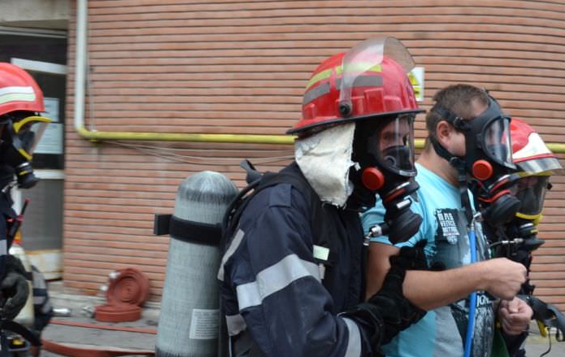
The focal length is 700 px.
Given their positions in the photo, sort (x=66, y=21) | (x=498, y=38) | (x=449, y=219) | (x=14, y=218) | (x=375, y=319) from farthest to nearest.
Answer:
1. (x=66, y=21)
2. (x=498, y=38)
3. (x=14, y=218)
4. (x=449, y=219)
5. (x=375, y=319)

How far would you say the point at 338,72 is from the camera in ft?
7.05

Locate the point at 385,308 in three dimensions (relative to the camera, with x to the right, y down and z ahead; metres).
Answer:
(0.31, 0.39, 2.10)

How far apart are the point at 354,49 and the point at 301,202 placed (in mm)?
555

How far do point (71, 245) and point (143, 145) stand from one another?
135cm

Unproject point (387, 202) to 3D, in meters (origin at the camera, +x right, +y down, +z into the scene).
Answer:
(0.32, 0.07, 2.15)

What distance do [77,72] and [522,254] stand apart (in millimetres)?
5453

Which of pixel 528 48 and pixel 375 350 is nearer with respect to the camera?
pixel 375 350

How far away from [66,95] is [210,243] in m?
6.19

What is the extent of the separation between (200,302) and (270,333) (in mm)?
383

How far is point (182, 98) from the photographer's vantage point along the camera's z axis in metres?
7.09

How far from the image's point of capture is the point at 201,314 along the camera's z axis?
2.18m

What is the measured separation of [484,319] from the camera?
8.65 feet

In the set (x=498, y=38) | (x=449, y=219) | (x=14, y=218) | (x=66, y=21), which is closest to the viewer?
(x=449, y=219)

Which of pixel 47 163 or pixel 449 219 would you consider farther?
pixel 47 163

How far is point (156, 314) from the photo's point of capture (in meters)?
7.03

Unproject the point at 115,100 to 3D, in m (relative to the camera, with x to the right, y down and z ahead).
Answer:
(-1.76, -0.82, 7.28)

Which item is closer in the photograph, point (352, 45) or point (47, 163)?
point (352, 45)

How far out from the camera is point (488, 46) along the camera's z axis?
6618 millimetres

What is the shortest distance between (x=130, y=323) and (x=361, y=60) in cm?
529

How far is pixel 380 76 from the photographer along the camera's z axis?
2121 mm

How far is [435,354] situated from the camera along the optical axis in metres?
2.43

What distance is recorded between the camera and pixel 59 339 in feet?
20.8
